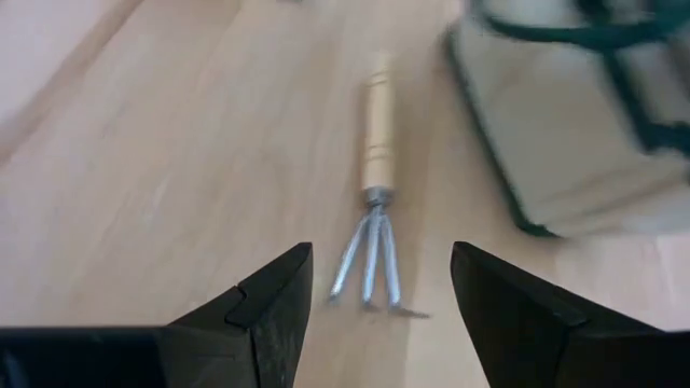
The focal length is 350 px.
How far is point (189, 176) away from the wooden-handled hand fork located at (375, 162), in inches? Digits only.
3.8
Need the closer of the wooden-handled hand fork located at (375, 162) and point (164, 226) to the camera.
point (164, 226)
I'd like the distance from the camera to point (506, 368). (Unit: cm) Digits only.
7.6
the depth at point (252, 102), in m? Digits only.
0.192
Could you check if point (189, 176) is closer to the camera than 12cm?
No
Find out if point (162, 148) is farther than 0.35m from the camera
No
